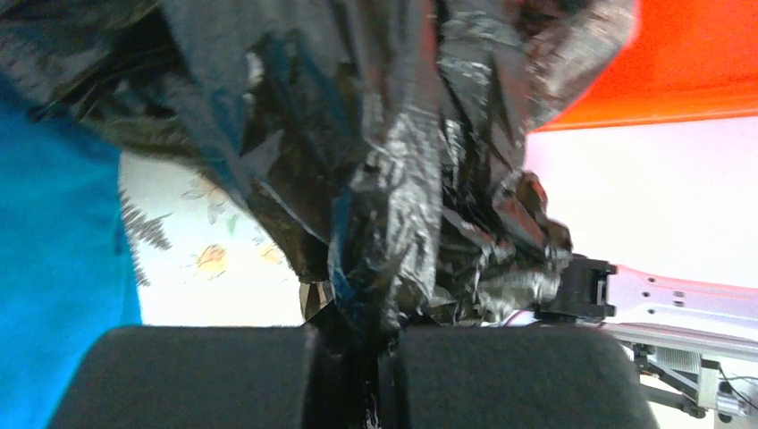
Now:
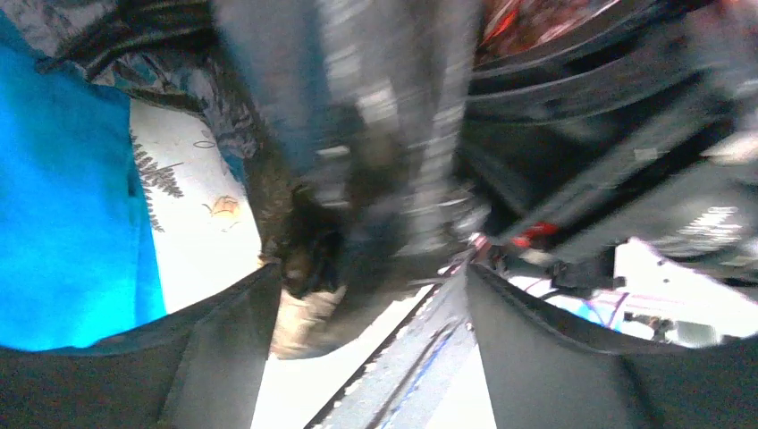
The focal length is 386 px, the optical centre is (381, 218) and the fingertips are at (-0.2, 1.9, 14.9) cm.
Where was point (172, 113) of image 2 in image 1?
[162, 166]
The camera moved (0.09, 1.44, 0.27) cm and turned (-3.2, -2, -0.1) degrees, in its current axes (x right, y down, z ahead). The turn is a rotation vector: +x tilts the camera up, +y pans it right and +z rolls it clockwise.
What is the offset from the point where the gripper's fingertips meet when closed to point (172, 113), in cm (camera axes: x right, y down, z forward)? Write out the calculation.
In image 1: (162, 166)
Lens distortion: small
With the camera's turn undone = (162, 166) rotated by (3.2, 2, 0.1) degrees = (178, 145)
Parallax in y = 145 - 113 = 32 px
Pixels from centre = 145 - 218 = -73 px
Depth = (focal length * move down - pixels from centre * move ahead) / parallax = (386 * 1.44 - (-73) * 0.27) / 32 = (555.84 - (-19.71)) / 32 = 575.55 / 32 = 18.0 cm
Right of the camera: about -9.9 cm
Down from the camera: about -5.0 cm
Offset = (right, down, depth) - fingertips = (-9.9, -5.0, 18.0) - (-0.2, 1.9, 14.9) = (-9.7, -6.9, 3.1) cm
Would closing now pinch that exact spot? no
